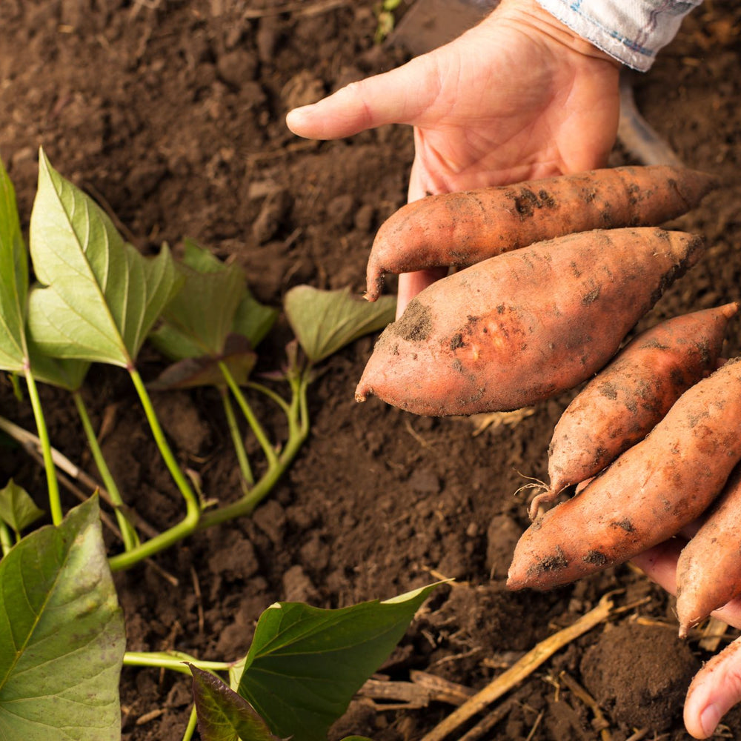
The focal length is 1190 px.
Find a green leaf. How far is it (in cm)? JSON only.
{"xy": [90, 278], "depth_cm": 55.6}
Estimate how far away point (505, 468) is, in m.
0.594
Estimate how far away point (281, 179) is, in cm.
69.5
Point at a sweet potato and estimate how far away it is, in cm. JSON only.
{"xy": [528, 216], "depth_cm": 52.7}
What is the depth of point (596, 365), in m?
0.505
